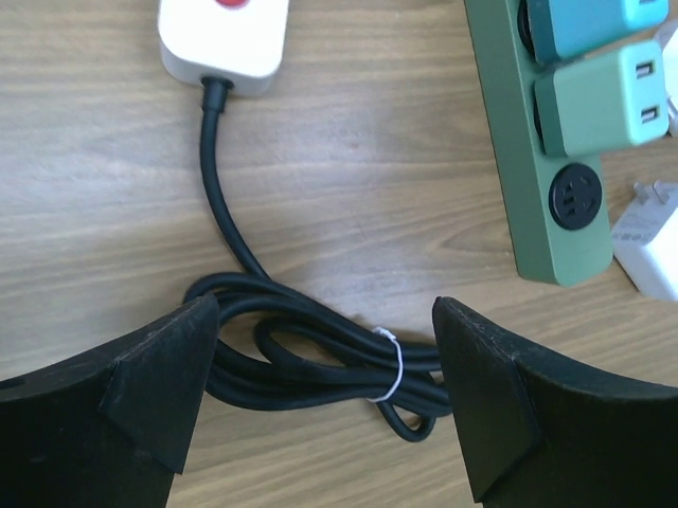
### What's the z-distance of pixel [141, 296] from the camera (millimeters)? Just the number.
181

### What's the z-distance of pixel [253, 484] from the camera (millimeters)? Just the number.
209

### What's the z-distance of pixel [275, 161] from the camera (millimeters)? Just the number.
195

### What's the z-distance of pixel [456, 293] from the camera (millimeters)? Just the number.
238

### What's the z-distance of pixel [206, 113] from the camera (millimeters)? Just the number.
169

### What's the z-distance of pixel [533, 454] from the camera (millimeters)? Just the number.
76

